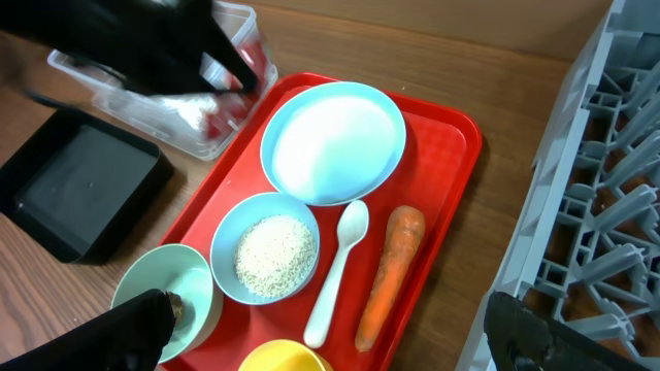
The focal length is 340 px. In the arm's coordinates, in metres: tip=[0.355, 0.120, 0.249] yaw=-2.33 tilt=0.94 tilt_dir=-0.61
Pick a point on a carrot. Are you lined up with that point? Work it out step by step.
Carrot: at (404, 233)
Going straight down, the gripper lands at: (379, 348)
Gap right in the picture ≈ 0.032 m
Gap up in the picture ≈ 0.101 m
Picture right, in the arm's axes = (cos(yaw), sin(yaw)) = (cos(-2.33), sin(-2.33)) = (-0.688, -0.725)
Picture up, in the arm's axes = (-sin(yaw), cos(yaw)) = (0.725, -0.688)
Move = gap right × picture right + gap up × picture up = 0.032 × (-0.688, -0.725) + 0.101 × (0.725, -0.688) = (0.051, -0.093) m
Target = tip + move = (0.355, 0.120) + (0.051, -0.093) = (0.406, 0.027) m
Length of the move = √(0.051² + (-0.093)²) = 0.106 m
Lined up (within 0.02 m)? 0.106 ≥ 0.02, so no
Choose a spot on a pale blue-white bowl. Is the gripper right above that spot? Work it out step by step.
Pale blue-white bowl: at (264, 205)
Going straight down, the gripper lands at: (379, 348)
Gap right in the picture ≈ -0.119 m
Gap up in the picture ≈ 0.145 m
Picture right, in the arm's axes = (cos(yaw), sin(yaw)) = (cos(-2.33), sin(-2.33)) = (-0.688, -0.725)
Picture up, in the arm's axes = (-sin(yaw), cos(yaw)) = (0.725, -0.688)
Move = gap right × picture right + gap up × picture up = -0.119 × (-0.688, -0.725) + 0.145 × (0.725, -0.688) = (0.187, -0.013) m
Target = tip + move = (0.355, 0.120) + (0.187, -0.013) = (0.542, 0.107) m
Length of the move = √(0.187² + (-0.013)²) = 0.187 m
Lined up (within 0.02 m)? 0.187 ≥ 0.02, so no
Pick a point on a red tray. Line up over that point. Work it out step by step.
Red tray: at (425, 186)
Going straight down, the gripper lands at: (379, 348)
Gap right in the picture ≈ 0.062 m
Gap up in the picture ≈ 0.168 m
Picture right, in the arm's axes = (cos(yaw), sin(yaw)) = (cos(-2.33), sin(-2.33)) = (-0.688, -0.725)
Picture up, in the arm's axes = (-sin(yaw), cos(yaw)) = (0.725, -0.688)
Move = gap right × picture right + gap up × picture up = 0.062 × (-0.688, -0.725) + 0.168 × (0.725, -0.688) = (0.079, -0.161) m
Target = tip + move = (0.355, 0.120) + (0.079, -0.161) = (0.434, -0.041) m
Length of the move = √(0.079² + (-0.161)²) = 0.179 m
Lined up already (within 0.02 m)? 0.179 ≥ 0.02, so no
